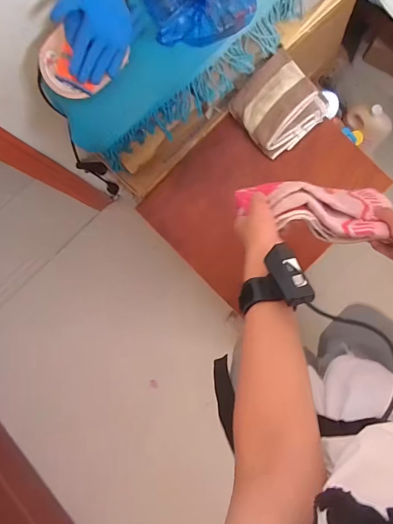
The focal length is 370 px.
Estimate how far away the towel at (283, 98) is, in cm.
87.4
